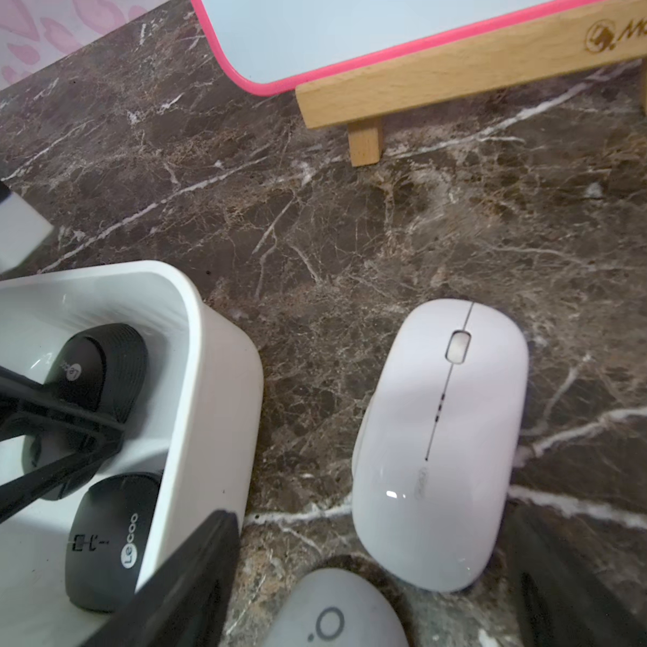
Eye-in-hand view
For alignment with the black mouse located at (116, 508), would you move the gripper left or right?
left
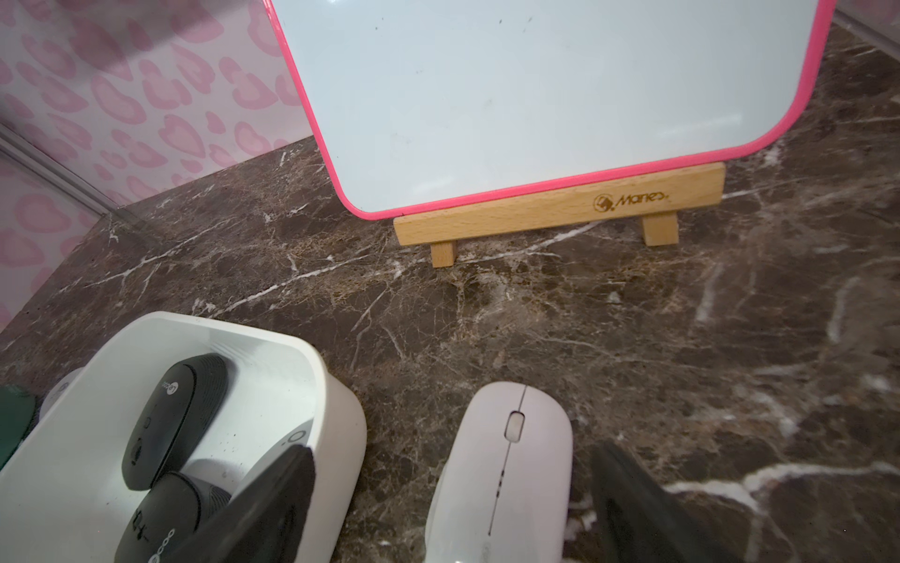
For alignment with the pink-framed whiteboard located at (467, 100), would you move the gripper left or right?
right
